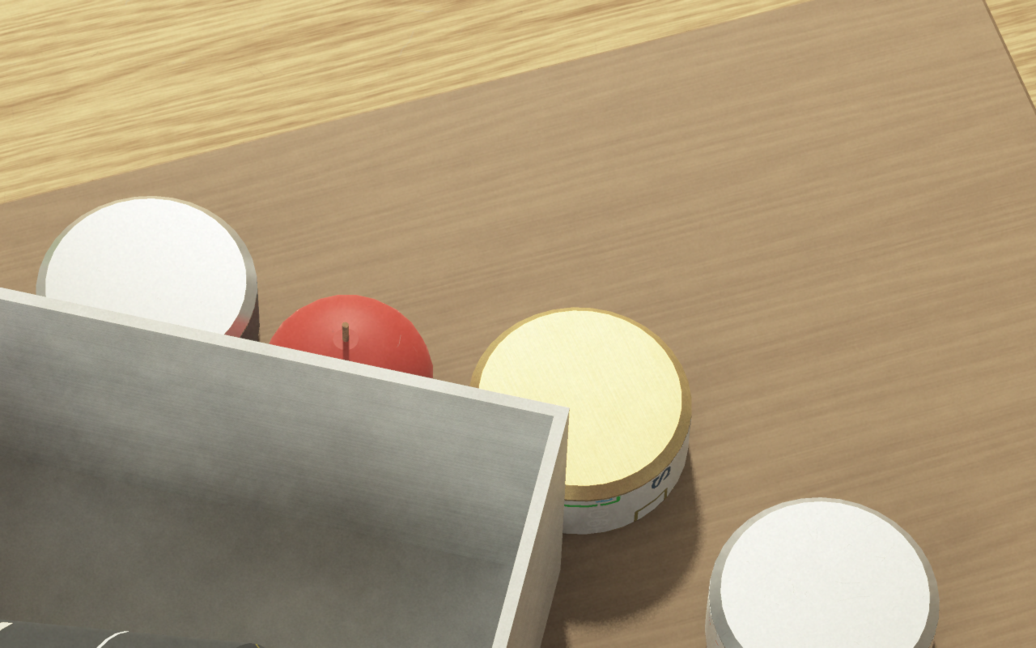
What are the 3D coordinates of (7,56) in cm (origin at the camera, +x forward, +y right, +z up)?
(254.9, -31.8, 16.7)

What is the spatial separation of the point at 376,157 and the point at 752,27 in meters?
0.167

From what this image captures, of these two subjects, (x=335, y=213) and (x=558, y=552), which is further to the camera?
(x=335, y=213)

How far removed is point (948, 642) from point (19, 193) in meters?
1.088

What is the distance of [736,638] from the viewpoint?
1.492 meters

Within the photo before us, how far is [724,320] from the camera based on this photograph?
1.606 metres

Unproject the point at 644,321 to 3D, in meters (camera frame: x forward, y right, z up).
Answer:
(1.605, 0.050, 0.001)

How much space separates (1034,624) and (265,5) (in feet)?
3.735

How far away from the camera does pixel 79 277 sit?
5.148 feet

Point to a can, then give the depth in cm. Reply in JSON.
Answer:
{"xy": [607, 405], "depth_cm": 154.4}

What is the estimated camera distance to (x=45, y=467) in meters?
1.562

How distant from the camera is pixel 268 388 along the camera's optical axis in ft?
4.831

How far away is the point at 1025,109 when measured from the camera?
5.451ft

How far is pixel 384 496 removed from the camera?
1.520 meters

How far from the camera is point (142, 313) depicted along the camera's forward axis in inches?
61.46

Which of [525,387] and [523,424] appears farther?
[525,387]

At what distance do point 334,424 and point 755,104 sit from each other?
0.271 meters

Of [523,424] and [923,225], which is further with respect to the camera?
[923,225]
